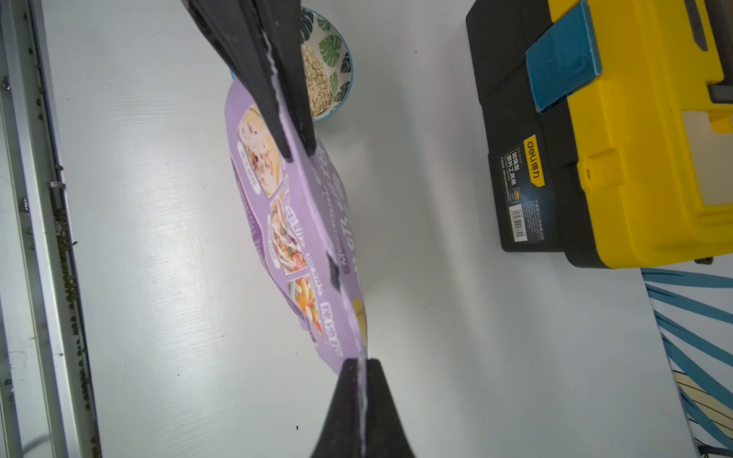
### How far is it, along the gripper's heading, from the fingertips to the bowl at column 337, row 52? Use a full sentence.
The bowl at column 337, row 52 lies ahead of the gripper tips, along the gripper axis, by 0.264 m.

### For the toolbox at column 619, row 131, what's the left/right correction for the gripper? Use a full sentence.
The lateral shift required before the jaws line up with the toolbox at column 619, row 131 is 0.203 m right.

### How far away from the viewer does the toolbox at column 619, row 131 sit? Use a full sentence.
The estimated depth of the toolbox at column 619, row 131 from the camera is 0.204 m.

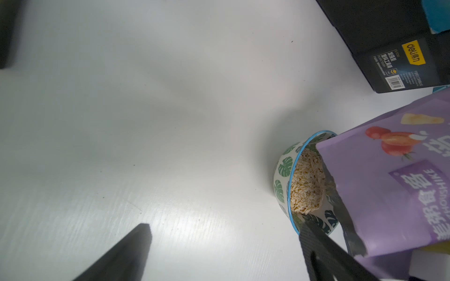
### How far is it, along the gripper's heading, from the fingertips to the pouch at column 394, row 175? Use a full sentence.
The pouch at column 394, row 175 lies ahead of the gripper tips, along the gripper axis, by 0.036 m.

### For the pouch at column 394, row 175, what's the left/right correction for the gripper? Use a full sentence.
The lateral shift required before the jaws line up with the pouch at column 394, row 175 is 0.135 m right.

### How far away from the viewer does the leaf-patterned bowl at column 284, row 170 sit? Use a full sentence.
The estimated depth of the leaf-patterned bowl at column 284, row 170 from the camera is 0.169 m.

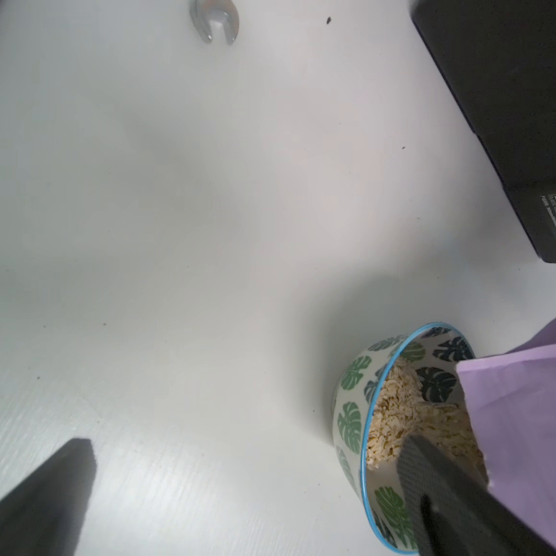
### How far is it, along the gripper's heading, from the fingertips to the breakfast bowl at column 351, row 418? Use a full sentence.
The breakfast bowl at column 351, row 418 lies ahead of the gripper tips, along the gripper axis, by 0.063 m.

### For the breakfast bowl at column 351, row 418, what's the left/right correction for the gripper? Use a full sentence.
The lateral shift required before the jaws line up with the breakfast bowl at column 351, row 418 is 0.060 m right.

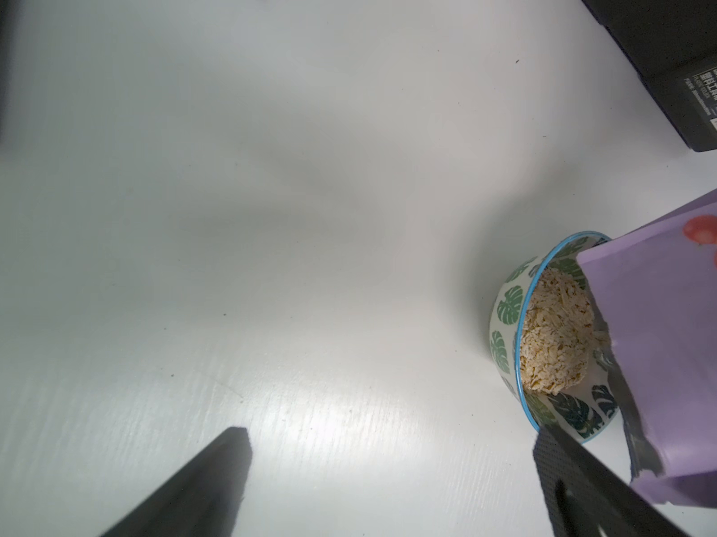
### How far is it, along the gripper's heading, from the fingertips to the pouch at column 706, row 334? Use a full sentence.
The pouch at column 706, row 334 lies ahead of the gripper tips, along the gripper axis, by 0.034 m.

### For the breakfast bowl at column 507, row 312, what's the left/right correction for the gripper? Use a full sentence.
The lateral shift required before the jaws line up with the breakfast bowl at column 507, row 312 is 0.067 m right.

